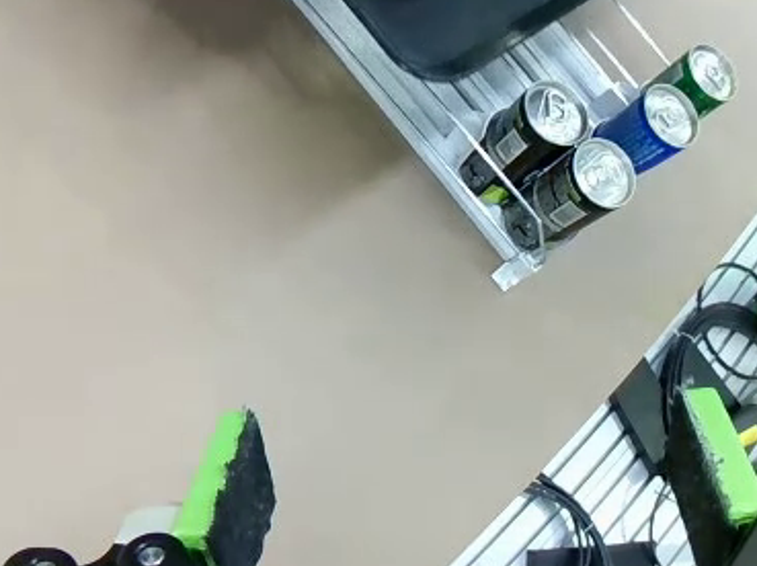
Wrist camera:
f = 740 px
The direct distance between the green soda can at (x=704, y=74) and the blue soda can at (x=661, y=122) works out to 7.5 cm.
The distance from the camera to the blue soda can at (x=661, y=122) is 51.9 cm.
